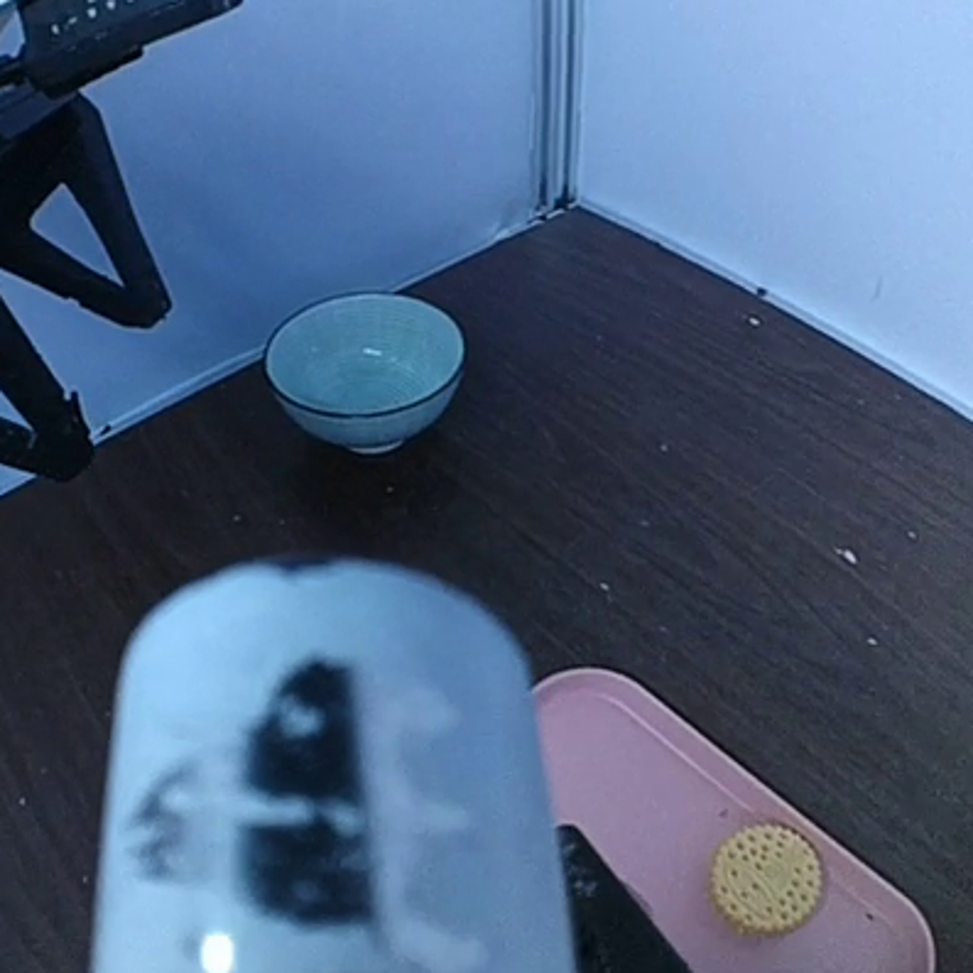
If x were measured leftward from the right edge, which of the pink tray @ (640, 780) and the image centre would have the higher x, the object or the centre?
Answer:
the centre
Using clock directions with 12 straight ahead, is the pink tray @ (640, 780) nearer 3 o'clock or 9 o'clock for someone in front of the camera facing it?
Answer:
9 o'clock
